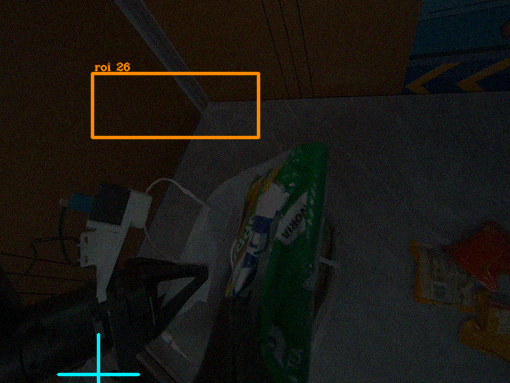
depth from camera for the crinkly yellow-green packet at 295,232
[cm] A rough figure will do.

That's 9 cm.

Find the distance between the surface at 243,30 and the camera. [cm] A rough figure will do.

52 cm from the camera.

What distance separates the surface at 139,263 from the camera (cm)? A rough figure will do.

It's 21 cm away.

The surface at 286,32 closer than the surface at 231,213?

nope

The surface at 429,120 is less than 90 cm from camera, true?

yep

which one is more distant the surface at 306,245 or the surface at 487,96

The surface at 487,96 is further away.

